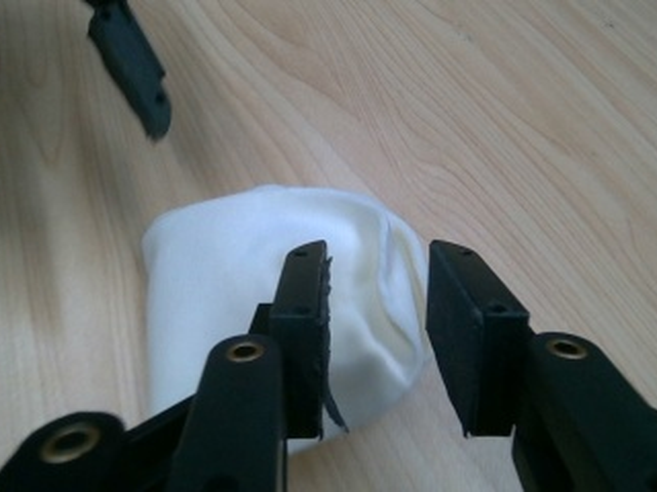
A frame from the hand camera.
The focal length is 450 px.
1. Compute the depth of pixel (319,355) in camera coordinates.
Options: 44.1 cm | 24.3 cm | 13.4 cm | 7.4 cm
7.4 cm
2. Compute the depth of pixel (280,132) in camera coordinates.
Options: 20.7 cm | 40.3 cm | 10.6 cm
20.7 cm
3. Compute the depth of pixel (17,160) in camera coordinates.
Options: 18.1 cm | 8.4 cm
18.1 cm
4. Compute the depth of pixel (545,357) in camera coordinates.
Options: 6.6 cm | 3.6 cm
6.6 cm
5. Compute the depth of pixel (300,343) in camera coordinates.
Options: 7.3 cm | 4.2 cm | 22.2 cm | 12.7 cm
7.3 cm
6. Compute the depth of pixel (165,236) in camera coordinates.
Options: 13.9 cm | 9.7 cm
13.9 cm
